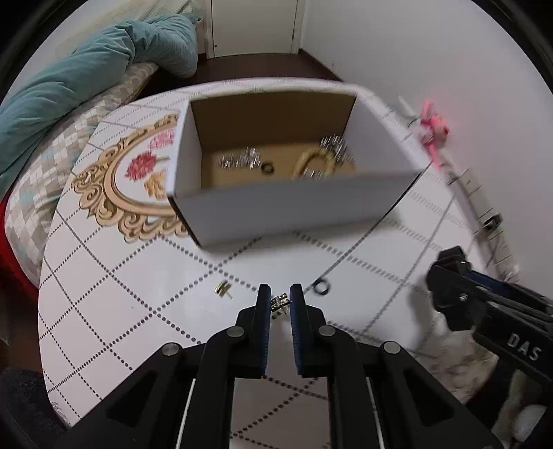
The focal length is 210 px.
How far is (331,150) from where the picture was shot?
221mm

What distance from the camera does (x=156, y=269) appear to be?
0.153 meters

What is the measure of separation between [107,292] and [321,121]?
0.902ft

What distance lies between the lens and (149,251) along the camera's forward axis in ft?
0.522

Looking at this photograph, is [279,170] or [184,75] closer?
[279,170]

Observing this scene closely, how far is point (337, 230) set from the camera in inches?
7.17

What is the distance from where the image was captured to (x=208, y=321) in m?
0.140

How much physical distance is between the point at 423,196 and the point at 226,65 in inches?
75.71

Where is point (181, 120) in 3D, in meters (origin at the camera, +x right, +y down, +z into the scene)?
(-0.076, -0.089, 0.135)

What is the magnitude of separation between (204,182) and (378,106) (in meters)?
0.339

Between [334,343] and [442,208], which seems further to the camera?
[442,208]

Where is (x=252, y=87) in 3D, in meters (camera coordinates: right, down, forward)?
(-0.045, -0.249, 0.295)

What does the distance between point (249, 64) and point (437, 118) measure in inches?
62.11

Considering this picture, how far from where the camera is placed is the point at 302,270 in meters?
0.163

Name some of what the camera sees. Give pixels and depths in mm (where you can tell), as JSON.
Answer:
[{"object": "teal duvet", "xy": [80, 90]}, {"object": "small gold jewelled earring", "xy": [279, 301], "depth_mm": 147}, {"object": "gold floral medallion", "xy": [114, 187], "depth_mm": 187}, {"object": "dark ring", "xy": [267, 168]}, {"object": "open white cardboard box", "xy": [294, 207], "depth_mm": 141}, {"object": "black ring", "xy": [322, 287]}]

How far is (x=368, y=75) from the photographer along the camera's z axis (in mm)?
870

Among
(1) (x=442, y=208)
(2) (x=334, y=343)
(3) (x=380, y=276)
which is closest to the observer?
(2) (x=334, y=343)

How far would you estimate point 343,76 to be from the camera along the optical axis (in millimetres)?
1112
